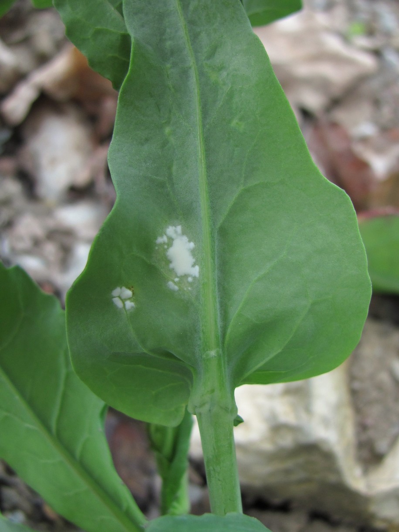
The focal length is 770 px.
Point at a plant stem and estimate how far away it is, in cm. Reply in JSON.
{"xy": [218, 436], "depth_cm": 12.9}
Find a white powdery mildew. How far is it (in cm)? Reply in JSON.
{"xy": [178, 254], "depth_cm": 12.9}
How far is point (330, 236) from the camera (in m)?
0.127
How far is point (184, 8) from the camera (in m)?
0.127
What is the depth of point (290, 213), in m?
0.128
